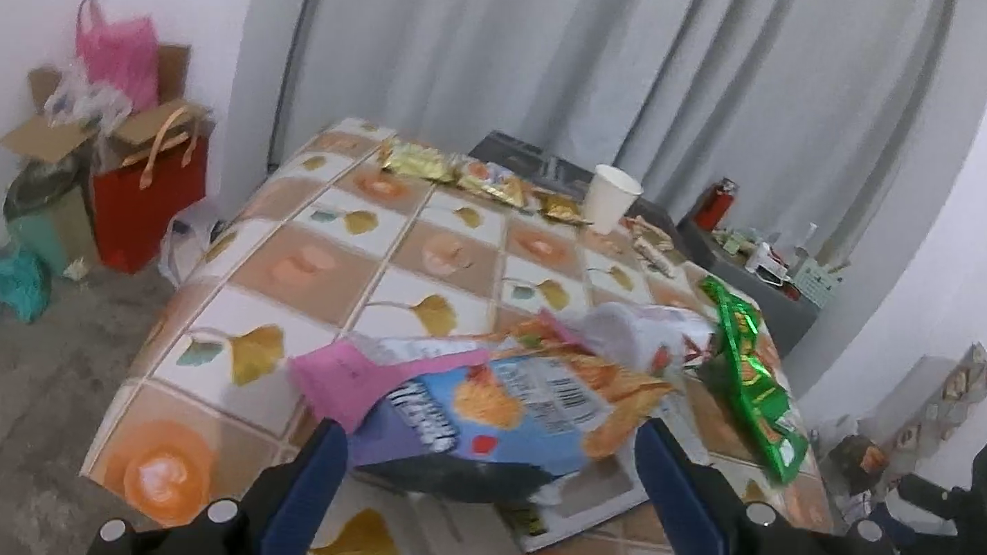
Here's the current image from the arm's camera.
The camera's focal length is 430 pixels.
Query: 4 inches of clearance, enough for the white paper cup? Return a boolean.
Result: true
Query: closer to camera: the green wrapper at (756, 408) or the white paper cup? Reply in plain English.
Result: Going with the green wrapper.
Query: What's the camera's distance to the packet at (407, 158)? Reply in plain English.
Result: It's about 20.6 inches away.
Query: what's the real distance the green wrapper at (756, 408) to the packet at (407, 158)
Reply in plain English.
Result: 19.9 inches
